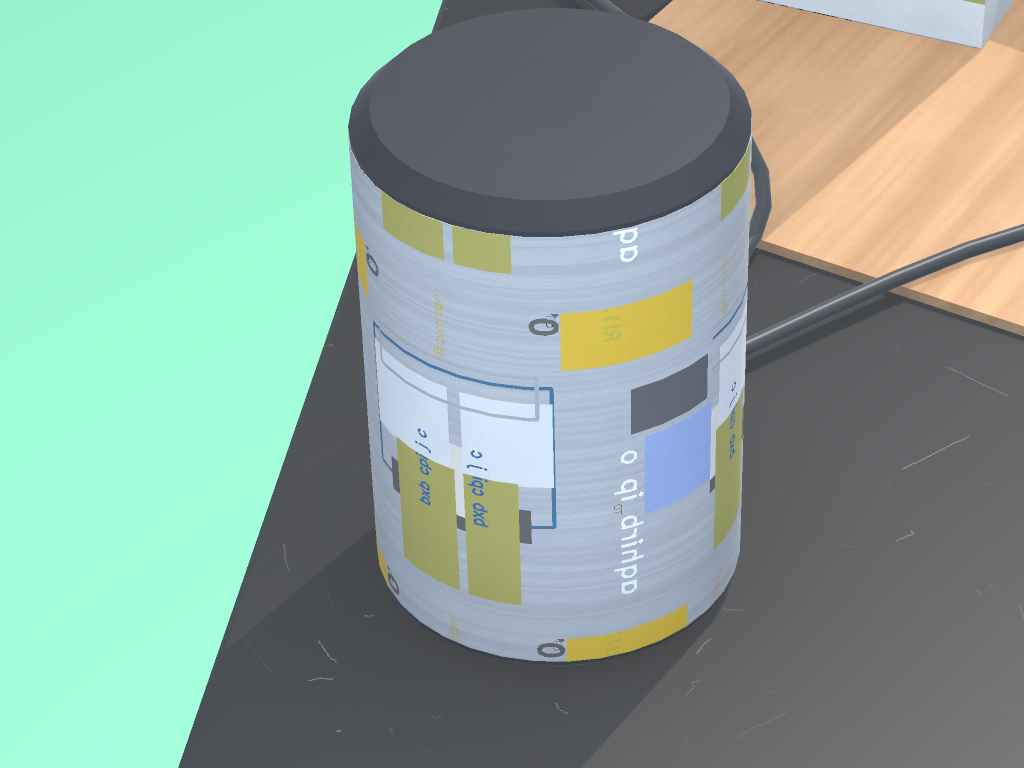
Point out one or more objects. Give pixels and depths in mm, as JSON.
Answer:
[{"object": "can", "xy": [554, 330], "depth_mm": 523}]

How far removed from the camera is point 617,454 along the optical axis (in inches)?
21.35

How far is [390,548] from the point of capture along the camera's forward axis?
581 mm

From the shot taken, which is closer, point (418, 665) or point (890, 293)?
point (418, 665)

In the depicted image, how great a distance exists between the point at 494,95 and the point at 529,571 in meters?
0.091

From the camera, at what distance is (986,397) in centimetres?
64.2

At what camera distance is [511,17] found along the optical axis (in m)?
0.561

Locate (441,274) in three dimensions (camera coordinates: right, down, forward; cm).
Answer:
(-1.3, -1.9, 52.3)

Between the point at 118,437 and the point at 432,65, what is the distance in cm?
108.3

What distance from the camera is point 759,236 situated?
684mm

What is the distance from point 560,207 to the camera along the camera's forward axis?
0.511 metres

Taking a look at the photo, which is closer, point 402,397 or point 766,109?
point 402,397

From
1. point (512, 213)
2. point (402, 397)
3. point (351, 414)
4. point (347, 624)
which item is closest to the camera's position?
point (512, 213)

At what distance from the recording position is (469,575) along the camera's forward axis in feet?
1.849

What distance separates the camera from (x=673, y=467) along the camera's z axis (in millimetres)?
551

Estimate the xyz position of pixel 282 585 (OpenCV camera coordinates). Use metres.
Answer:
(-0.047, 0.041, 0.599)

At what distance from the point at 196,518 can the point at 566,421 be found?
3.390 ft

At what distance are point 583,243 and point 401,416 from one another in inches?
2.39
